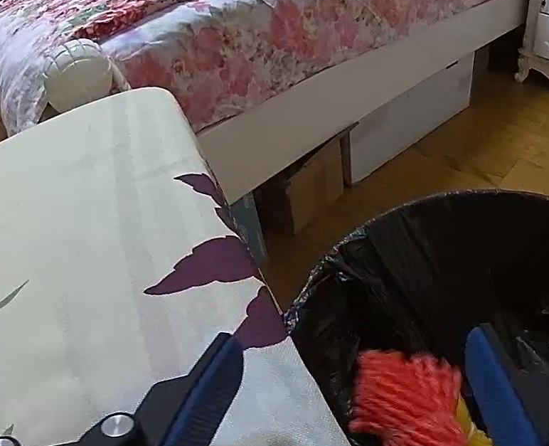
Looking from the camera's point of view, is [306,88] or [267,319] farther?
[306,88]

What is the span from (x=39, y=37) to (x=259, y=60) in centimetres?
37.1

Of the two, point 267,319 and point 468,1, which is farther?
point 468,1

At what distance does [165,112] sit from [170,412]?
0.257m

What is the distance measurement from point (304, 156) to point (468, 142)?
2.100ft

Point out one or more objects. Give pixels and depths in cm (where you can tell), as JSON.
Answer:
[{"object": "orange foam fruit net", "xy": [403, 410]}, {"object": "black plastic bag", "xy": [491, 235], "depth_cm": 29.5}, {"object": "cream floral-print tablecloth", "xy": [77, 204], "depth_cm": 23.3}]

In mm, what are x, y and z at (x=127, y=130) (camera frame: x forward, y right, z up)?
(289, -104, 63)

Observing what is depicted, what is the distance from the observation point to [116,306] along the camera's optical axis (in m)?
0.175

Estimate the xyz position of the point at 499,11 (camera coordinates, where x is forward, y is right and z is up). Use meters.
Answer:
(1.240, 0.750, 0.747)

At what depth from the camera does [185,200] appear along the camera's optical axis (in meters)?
0.223

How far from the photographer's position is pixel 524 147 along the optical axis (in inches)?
48.01

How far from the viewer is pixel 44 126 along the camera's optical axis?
1.049 ft

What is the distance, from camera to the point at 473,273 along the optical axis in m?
0.304

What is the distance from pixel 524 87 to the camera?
59.19 inches

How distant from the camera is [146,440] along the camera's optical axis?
0.245ft

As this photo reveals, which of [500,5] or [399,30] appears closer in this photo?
[399,30]

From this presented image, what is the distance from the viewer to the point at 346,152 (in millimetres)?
1084

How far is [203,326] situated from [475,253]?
22.4 centimetres
